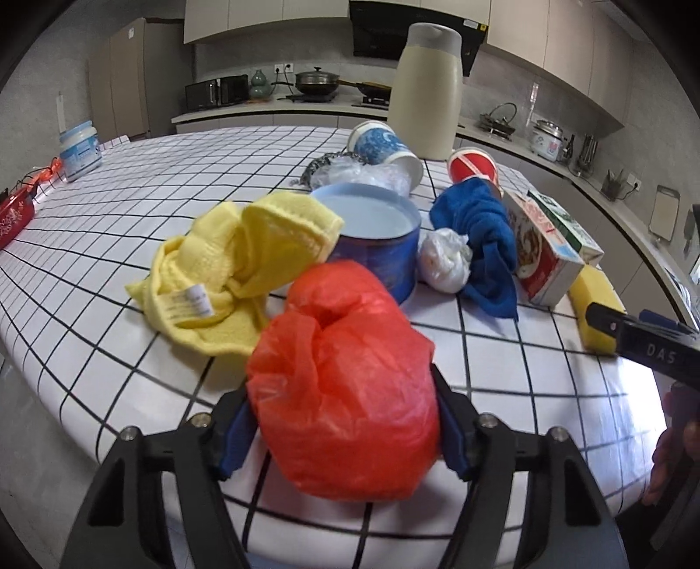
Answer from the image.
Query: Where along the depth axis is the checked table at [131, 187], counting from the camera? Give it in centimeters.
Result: 29.3 centimeters
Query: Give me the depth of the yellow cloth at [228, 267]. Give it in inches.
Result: 4.8 inches
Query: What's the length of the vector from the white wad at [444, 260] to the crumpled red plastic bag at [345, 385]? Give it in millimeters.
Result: 110 millimeters
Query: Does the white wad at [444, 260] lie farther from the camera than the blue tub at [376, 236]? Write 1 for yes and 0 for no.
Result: 1
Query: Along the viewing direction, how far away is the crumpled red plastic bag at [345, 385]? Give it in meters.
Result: 0.074 meters
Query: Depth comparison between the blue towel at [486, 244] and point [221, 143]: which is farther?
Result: point [221, 143]
